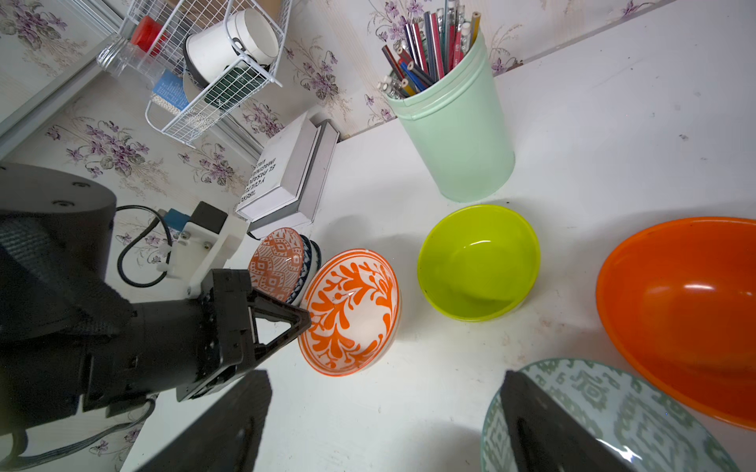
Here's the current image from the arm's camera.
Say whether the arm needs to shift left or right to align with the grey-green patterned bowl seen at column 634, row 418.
Right, as far as I can tell.
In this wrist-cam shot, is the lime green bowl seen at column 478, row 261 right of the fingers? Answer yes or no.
yes
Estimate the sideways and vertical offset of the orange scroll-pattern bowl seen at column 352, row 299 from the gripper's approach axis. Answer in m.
You'd move 0.032 m left and 0.105 m down.
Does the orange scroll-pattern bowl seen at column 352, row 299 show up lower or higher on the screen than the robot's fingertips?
The orange scroll-pattern bowl seen at column 352, row 299 is higher in the photo.
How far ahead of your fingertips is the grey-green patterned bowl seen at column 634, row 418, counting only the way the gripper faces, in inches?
Around 1.5 in forward.
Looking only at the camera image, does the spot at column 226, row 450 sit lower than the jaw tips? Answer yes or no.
Yes.
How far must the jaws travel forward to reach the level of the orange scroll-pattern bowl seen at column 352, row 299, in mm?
173 mm more.
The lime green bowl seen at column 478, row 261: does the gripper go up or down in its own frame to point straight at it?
Shift down.
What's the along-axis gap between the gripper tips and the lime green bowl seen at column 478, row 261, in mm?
It's 180 mm.
